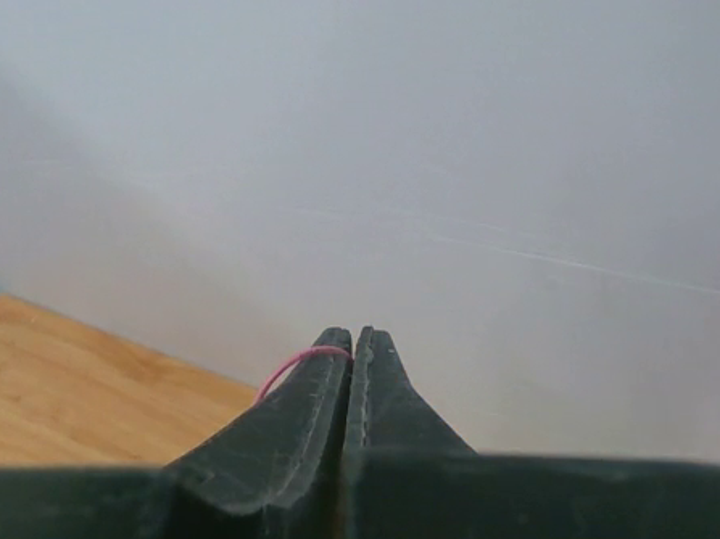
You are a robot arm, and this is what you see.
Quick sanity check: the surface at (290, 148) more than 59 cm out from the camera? no
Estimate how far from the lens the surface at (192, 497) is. 4.1 cm
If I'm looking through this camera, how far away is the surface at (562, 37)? 21.2 cm
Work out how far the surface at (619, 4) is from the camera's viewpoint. 19.6 cm
